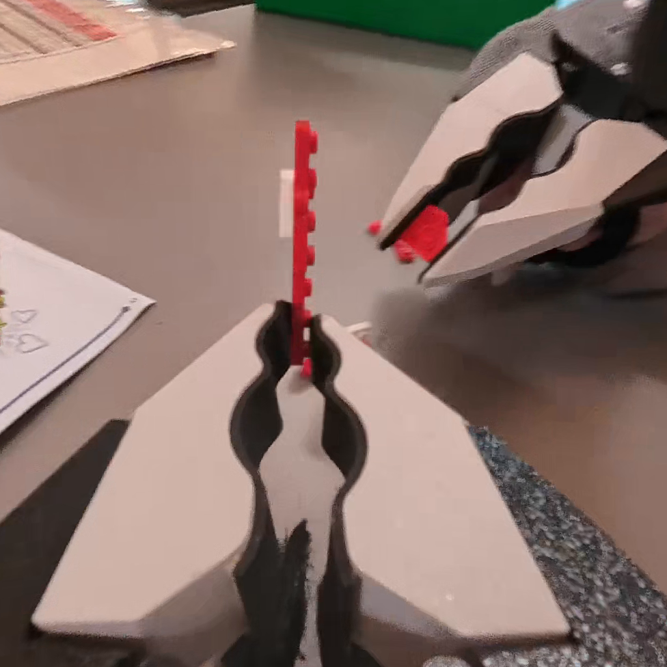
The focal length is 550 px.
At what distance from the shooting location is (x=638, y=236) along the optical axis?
267 mm

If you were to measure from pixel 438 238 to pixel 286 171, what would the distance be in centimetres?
7.0

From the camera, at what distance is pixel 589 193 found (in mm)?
197

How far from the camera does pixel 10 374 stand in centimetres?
18.8

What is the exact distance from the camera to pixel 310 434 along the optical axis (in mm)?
205

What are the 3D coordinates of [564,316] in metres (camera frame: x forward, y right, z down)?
(0.297, 0.118, -0.008)

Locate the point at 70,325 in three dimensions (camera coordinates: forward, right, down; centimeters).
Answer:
(21.4, -10.6, -0.3)

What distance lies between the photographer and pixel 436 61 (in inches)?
21.19

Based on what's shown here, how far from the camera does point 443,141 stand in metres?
0.206

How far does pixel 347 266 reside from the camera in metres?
0.285

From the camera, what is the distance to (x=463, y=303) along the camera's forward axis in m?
0.285

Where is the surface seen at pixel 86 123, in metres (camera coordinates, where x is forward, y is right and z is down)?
(0.330, -0.149, -0.125)

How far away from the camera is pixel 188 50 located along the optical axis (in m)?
0.427
